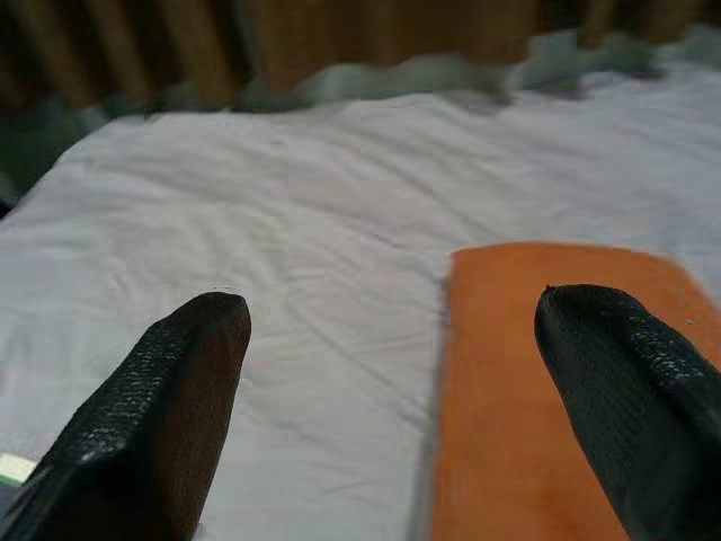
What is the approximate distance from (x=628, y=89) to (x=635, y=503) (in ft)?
3.208

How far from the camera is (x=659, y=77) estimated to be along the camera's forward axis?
86.5cm

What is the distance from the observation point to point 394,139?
0.806 meters

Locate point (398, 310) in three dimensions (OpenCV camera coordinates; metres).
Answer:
(0.038, 0.045, 0.506)

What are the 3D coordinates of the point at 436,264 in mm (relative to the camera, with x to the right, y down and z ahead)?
(89, -7, 559)

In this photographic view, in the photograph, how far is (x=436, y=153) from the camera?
0.758 metres

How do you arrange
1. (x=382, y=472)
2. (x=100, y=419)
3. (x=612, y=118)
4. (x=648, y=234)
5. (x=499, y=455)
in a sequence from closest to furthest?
1. (x=100, y=419)
2. (x=499, y=455)
3. (x=382, y=472)
4. (x=648, y=234)
5. (x=612, y=118)

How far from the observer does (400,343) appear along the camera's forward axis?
1.544ft

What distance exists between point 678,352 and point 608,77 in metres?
1.002

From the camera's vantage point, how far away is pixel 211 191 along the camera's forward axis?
2.381ft

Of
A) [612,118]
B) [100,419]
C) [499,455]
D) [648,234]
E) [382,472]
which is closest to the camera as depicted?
[100,419]

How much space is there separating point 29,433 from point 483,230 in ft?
1.764

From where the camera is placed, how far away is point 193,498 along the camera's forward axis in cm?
7.1

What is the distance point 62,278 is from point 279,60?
0.511 metres

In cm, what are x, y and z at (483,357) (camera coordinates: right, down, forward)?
(8.5, 6.2, 32.3)

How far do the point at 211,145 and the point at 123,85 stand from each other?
214mm

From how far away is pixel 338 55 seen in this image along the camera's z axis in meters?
0.896

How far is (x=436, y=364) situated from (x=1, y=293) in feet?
1.817

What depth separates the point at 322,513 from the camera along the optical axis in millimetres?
348

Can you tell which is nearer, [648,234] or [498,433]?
[498,433]

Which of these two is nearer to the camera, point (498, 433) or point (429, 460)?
point (498, 433)

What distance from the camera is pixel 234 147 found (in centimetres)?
82.7

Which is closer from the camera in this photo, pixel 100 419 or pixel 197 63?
pixel 100 419
